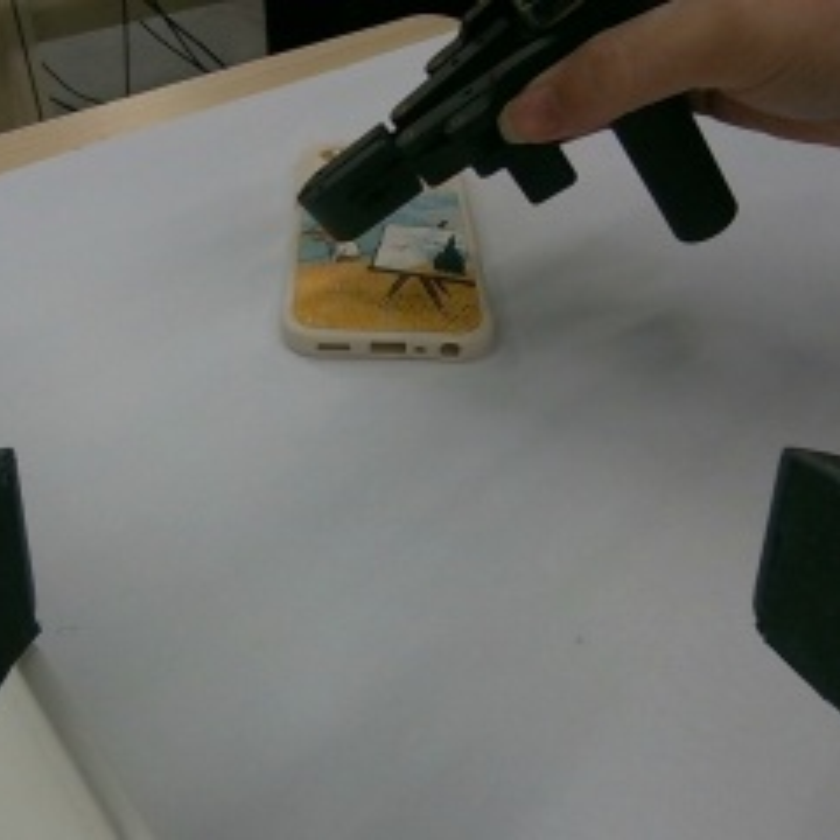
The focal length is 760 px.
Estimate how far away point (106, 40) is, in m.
2.095
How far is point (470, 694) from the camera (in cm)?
19.4
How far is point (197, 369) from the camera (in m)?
0.285
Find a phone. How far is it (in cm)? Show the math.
Pixel: (386, 288)
Edge pixels: (284, 303), (477, 265)
Apparent size = √((477 - 284)² + (303 - 265)²) = 197 px
Real size ≈ 8.2 cm
Depth = focal length × real size / apparent size = 760 × 8.2 / 197 = 31.6 cm
